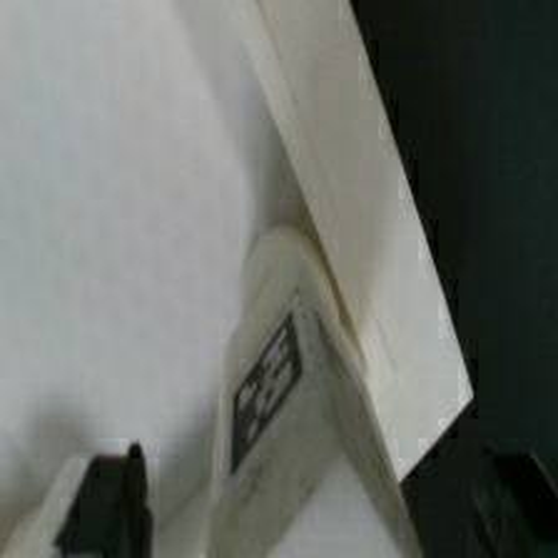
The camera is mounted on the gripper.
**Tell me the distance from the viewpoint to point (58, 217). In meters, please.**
0.137 meters

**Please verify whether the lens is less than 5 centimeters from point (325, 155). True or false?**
False

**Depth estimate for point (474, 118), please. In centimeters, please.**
14.5 centimeters

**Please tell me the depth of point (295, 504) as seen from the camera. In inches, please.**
2.4 inches

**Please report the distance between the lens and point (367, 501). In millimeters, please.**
61 millimeters

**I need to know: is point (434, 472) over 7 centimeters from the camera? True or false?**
True

